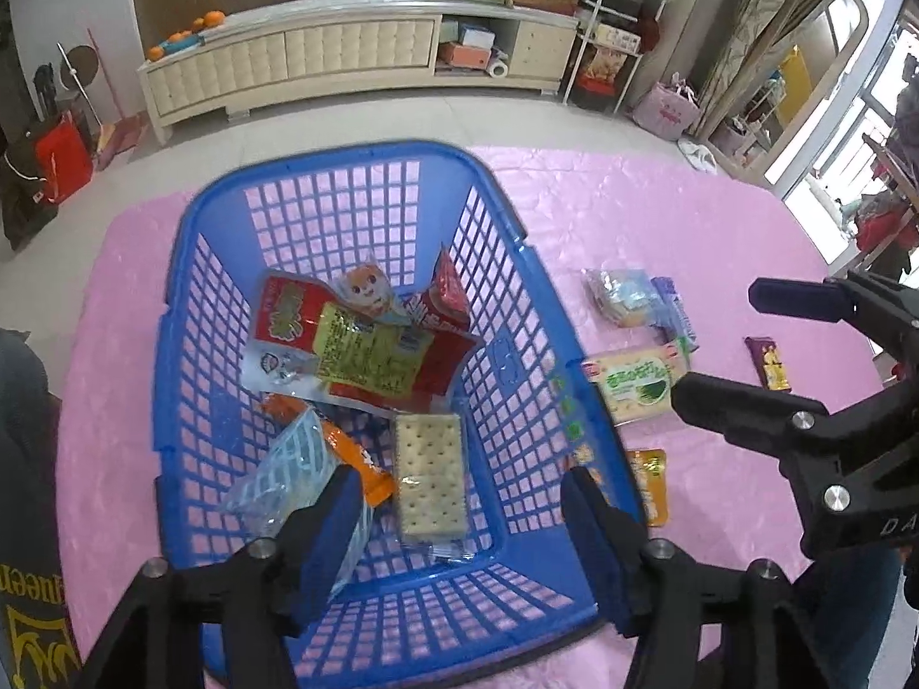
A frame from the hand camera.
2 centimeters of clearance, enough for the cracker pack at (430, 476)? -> No.
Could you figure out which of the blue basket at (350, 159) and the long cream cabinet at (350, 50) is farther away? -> The long cream cabinet.
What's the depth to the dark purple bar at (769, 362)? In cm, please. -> 33.8 centimeters.
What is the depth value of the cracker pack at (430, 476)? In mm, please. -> 235 millimeters.
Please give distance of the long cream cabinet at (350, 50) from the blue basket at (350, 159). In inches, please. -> 51.1 inches.
